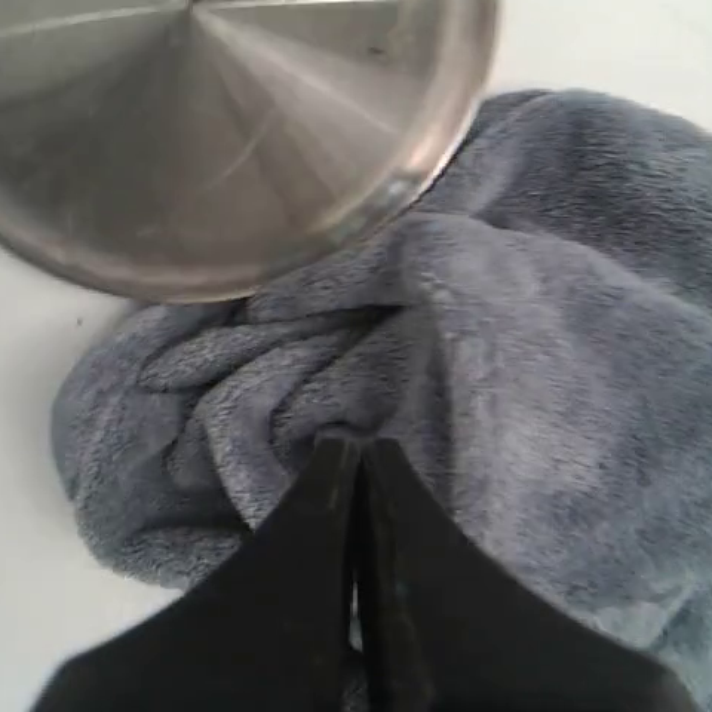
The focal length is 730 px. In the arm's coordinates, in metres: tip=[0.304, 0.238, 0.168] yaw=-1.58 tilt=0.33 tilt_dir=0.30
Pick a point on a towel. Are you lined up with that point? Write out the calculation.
Towel: at (588, 328)
Where the gripper would land: (383, 418)
Offset right in the image ≈ 0.058 m
Offset up in the image ≈ 0.032 m
Image right, in the arm's axes = (cos(yaw), sin(yaw)) = (cos(-1.58), sin(-1.58)) = (-0.009, -1.000)
Image up, in the arm's axes = (-sin(yaw), cos(yaw)) = (1.000, -0.009)
Move = offset right * image right + offset up * image up = 0.058 * (-0.009, -1.000) + 0.032 * (1.000, -0.009) = (0.031, -0.058) m
Target = tip + move = (0.304, 0.238) + (0.031, -0.058) = (0.335, 0.180) m
Length of the move = sqrt(0.031^2 + (-0.058)^2) = 0.066 m
Lined up (within 0.02 m)? 0.066 >= 0.02, so no
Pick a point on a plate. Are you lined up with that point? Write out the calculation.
Plate: at (174, 134)
Where the gripper would land: (383, 418)
Offset right in the image ≈ -0.093 m
Offset up in the image ≈ 0.105 m
Image right, in the arm's axes = (cos(yaw), sin(yaw)) = (cos(-1.58), sin(-1.58)) = (-0.009, -1.000)
Image up, in the arm's axes = (-sin(yaw), cos(yaw)) = (1.000, -0.009)
Move = offset right * image right + offset up * image up = -0.093 * (-0.009, -1.000) + 0.105 * (1.000, -0.009) = (0.106, 0.092) m
Target = tip + move = (0.304, 0.238) + (0.106, 0.092) = (0.410, 0.330) m
Length of the move = sqrt(0.106^2 + 0.092^2) = 0.140 m
Lined up (within 0.02 m)? 0.140 >= 0.02, so no
